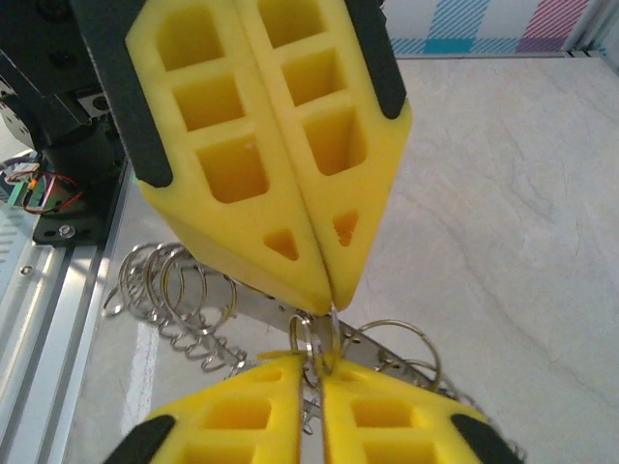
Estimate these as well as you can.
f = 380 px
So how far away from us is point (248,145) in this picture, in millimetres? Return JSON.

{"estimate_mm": 66}

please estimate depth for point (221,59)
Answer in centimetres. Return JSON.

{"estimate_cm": 6}

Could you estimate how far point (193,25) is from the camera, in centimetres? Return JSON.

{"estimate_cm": 7}

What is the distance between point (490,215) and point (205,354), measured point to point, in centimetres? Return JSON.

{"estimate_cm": 33}

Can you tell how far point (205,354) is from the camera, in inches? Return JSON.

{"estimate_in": 13}

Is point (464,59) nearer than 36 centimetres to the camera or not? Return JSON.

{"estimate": false}

